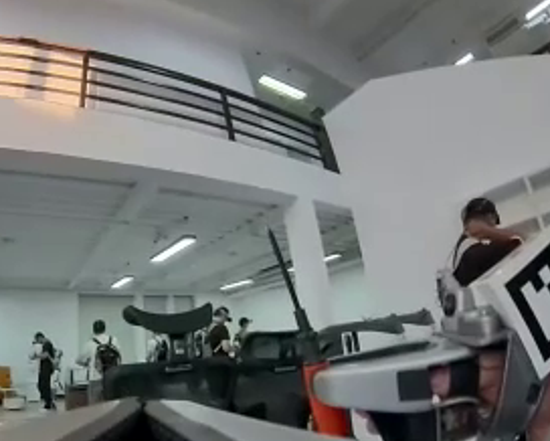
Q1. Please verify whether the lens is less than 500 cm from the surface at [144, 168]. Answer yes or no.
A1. yes

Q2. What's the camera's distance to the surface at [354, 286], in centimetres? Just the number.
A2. 585.2

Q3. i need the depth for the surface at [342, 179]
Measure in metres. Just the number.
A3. 4.156

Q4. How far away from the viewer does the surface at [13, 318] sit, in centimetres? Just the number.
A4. 405.6

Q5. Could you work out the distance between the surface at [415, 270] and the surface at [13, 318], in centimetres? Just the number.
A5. 643.3

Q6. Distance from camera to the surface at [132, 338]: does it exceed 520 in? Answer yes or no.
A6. no

